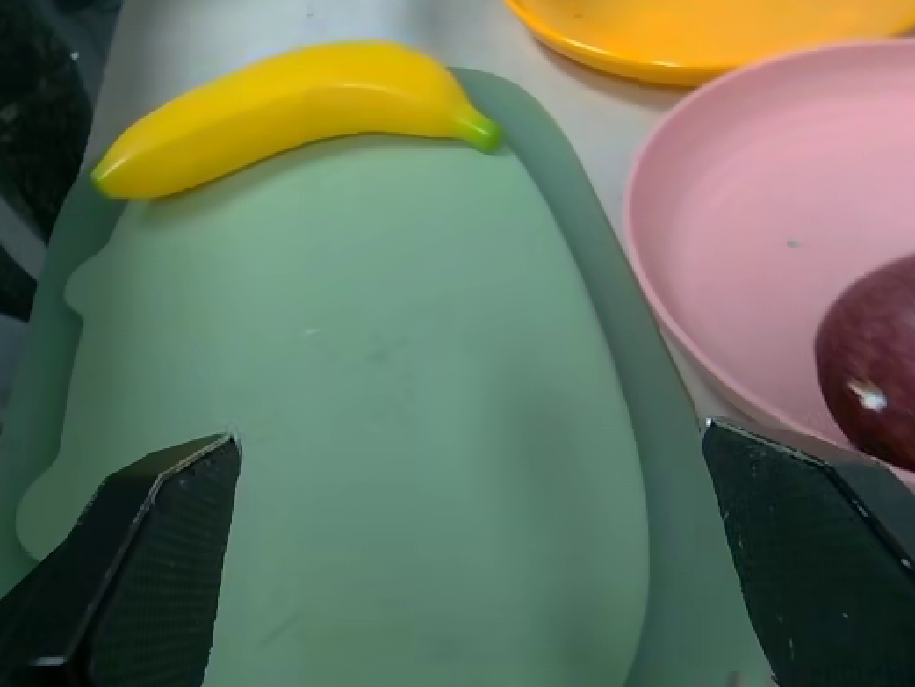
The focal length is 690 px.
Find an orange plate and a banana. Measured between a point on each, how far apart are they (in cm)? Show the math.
Orange plate: pixel (564, 21), depth ≈ 32.8 cm
Banana: pixel (299, 97), depth ≈ 27.7 cm
Difference in the image plane ≈ 13.3 cm
Depth difference = 32.8 - 27.7 = 5.1 cm
Total distance = √(difference in the image plane² + depth difference²) = √(13.3² + 5.1²) = 14.2 cm
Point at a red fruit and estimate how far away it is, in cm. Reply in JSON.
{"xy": [896, 341], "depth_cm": 16.4}
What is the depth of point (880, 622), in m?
0.07
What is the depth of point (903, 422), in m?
0.16
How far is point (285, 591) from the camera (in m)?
0.18
